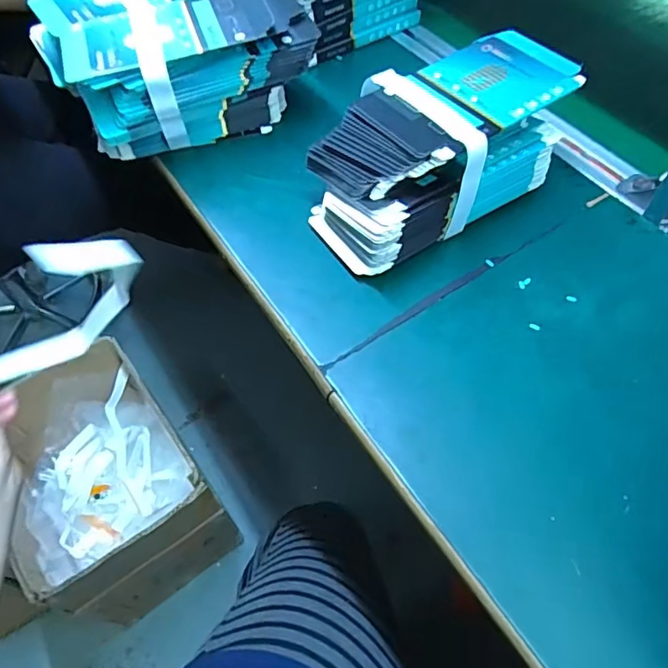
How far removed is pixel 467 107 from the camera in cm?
39.0

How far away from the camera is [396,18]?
0.59m

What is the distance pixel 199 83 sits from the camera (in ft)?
1.48

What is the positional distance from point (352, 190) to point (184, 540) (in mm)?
607

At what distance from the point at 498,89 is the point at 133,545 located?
0.66 m

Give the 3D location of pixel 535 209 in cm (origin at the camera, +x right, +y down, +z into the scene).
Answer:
(17.0, -10.5, 45.2)

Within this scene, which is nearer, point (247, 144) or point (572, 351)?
point (572, 351)

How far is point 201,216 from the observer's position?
462 mm

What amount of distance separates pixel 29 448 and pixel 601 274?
0.86 meters

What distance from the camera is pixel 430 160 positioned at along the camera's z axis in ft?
1.21

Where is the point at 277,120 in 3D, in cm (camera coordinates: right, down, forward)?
(-5.5, -20.8, 52.2)

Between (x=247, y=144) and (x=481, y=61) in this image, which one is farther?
(x=247, y=144)

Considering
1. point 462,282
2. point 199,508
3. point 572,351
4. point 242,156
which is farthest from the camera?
point 199,508

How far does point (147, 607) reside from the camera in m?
0.93

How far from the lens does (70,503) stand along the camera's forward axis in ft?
2.71

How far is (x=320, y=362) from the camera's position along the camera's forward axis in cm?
38.5

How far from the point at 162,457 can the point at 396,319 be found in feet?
2.23

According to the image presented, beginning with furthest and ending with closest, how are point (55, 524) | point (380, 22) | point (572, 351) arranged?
point (55, 524) → point (380, 22) → point (572, 351)

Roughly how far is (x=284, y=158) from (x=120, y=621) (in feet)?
2.75

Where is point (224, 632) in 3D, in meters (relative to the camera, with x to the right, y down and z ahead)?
(-0.106, 0.290, 0.522)

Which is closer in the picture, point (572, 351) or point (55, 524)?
point (572, 351)

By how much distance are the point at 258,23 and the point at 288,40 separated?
0.098ft

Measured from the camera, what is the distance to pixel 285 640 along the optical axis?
0.49 metres
